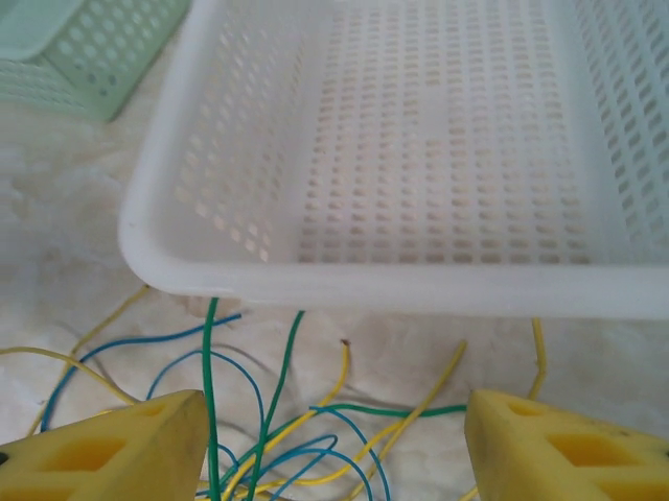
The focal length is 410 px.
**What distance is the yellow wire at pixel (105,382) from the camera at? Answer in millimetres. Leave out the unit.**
258

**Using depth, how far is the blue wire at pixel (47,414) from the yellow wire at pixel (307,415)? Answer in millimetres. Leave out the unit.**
172

